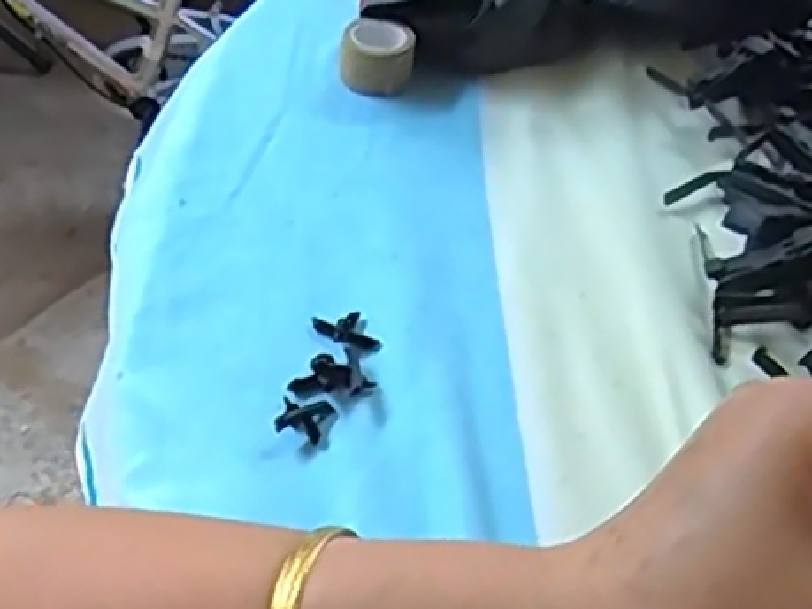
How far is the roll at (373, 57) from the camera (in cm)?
52.6
